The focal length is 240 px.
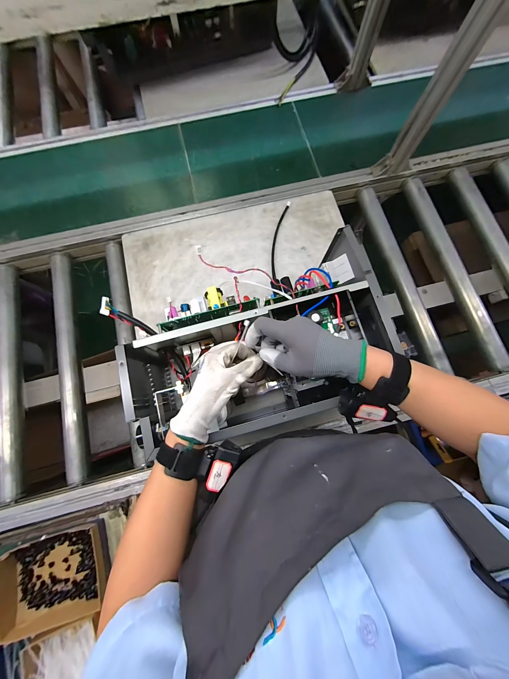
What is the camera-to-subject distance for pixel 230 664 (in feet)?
0.475

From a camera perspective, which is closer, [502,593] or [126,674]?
[502,593]

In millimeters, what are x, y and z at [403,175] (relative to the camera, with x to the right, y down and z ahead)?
(445, -490, 720)

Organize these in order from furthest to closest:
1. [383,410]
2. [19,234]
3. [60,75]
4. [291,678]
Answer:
[60,75] > [19,234] > [383,410] > [291,678]

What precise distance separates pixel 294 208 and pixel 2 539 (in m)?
1.008

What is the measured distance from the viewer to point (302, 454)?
27.4cm

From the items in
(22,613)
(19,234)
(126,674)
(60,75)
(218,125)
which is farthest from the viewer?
(60,75)

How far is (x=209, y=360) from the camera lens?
331 millimetres

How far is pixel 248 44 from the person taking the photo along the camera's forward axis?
804 millimetres

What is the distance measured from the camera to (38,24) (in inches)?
12.92

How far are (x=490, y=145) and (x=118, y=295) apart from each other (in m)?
1.151

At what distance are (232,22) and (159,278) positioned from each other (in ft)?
2.912

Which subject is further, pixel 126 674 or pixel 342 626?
pixel 126 674

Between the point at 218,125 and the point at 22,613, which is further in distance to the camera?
the point at 218,125

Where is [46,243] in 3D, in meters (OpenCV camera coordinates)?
(-0.563, -0.259, 0.653)

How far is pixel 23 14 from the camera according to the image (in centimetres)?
31.7

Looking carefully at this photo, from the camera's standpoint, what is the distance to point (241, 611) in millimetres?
161

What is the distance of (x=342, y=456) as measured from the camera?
24.2 cm

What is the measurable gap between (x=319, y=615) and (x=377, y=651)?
0.106 feet

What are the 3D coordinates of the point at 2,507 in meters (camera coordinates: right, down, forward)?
(-0.543, 0.362, 0.519)

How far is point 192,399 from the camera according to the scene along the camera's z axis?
312 millimetres

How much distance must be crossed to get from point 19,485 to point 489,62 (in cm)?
182.6

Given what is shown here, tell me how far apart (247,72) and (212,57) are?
13.3 cm
